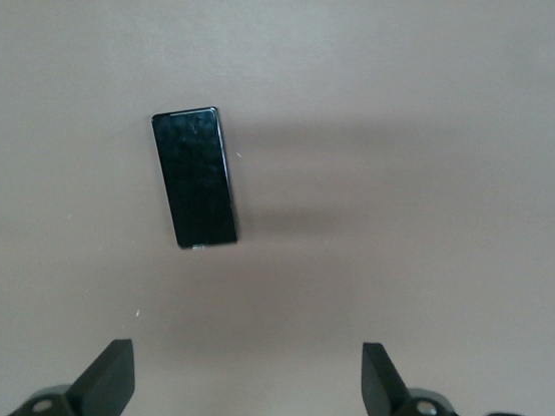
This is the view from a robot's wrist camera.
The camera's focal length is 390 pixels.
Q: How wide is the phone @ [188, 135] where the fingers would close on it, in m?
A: 0.072
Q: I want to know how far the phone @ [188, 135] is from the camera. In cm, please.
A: 42.5
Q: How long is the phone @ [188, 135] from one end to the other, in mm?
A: 158
